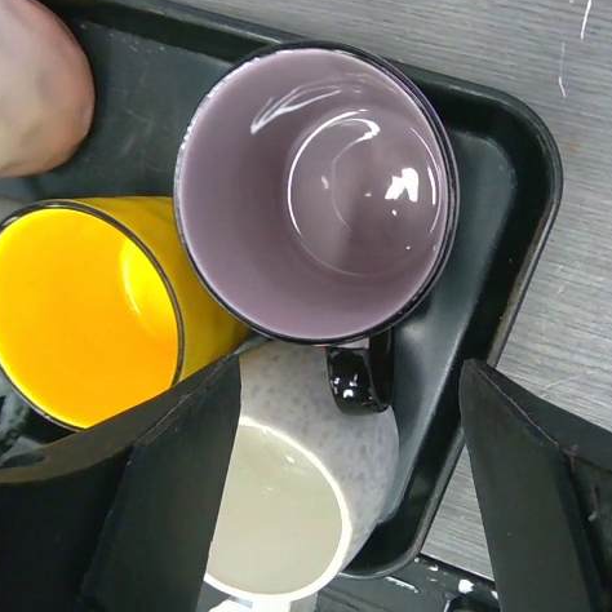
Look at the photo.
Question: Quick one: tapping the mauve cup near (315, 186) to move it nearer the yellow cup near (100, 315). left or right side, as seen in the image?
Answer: right

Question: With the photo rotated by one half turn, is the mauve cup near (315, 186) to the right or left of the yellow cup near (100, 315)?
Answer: left

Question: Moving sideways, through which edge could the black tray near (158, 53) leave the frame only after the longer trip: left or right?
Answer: right

